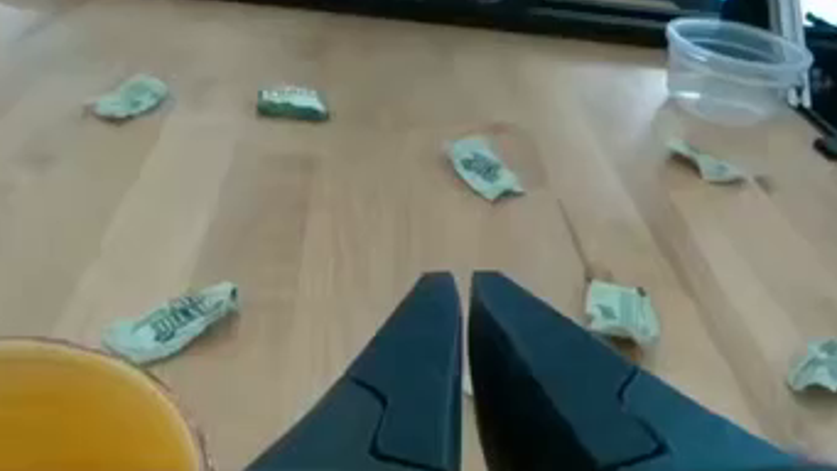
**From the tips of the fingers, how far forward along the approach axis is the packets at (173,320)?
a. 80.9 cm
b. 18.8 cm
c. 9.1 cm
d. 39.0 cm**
b

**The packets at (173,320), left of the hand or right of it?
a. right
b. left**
b

